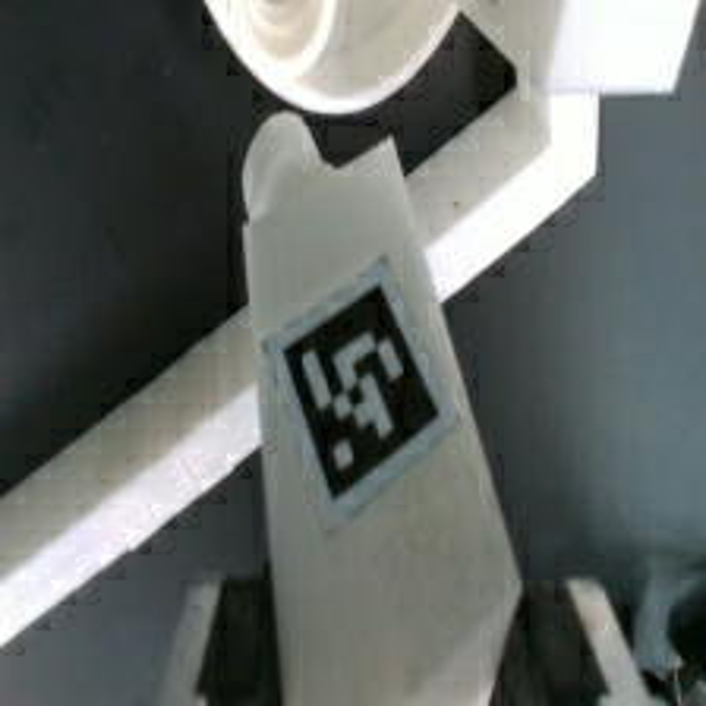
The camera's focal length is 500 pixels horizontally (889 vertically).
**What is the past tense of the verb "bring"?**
The past tense of "bring" is "brought".

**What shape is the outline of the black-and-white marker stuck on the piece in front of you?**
Square

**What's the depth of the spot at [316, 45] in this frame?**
The spot at [316, 45] appears at a camera distance of 15.7cm.

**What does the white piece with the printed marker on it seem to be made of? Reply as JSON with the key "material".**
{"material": "plastic"}

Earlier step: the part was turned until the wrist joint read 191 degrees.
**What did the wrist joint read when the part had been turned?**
191 degrees

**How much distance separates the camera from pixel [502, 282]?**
From where the picture was taken, pixel [502, 282] is about 26.2cm away.

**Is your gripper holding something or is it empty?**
Holding a white piece

